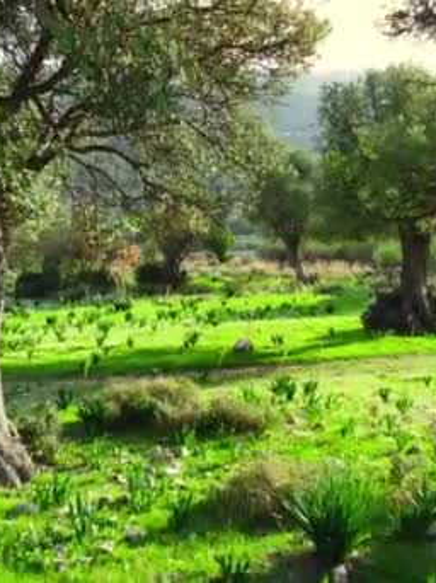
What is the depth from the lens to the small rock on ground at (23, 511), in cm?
1048.4
